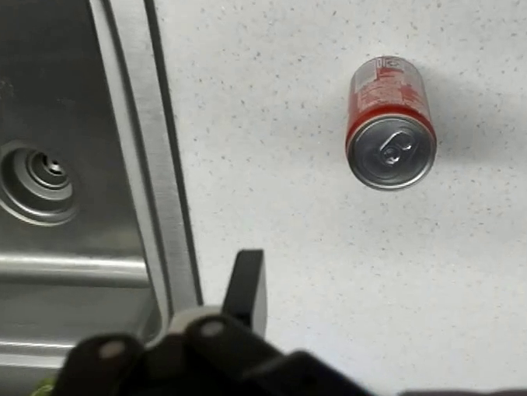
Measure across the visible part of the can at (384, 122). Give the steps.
Physical size ≈ 5.1 cm
Edges: (347, 122), (431, 122)
Apparent size = 431 − 347 = 84 px
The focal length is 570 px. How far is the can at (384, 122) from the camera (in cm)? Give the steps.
Depth = focal length × physical size ÷ apparent size = 570 × 5.1 ÷ 84 = 34.6 cm
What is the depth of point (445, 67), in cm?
42.9
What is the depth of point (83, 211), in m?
0.689
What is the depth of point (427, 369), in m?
0.608
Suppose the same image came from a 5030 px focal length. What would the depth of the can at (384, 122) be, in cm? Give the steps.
Depth = focal length × physical size ÷ apparent size = 5030 × 5.1 ÷ 84 = 305.4 cm
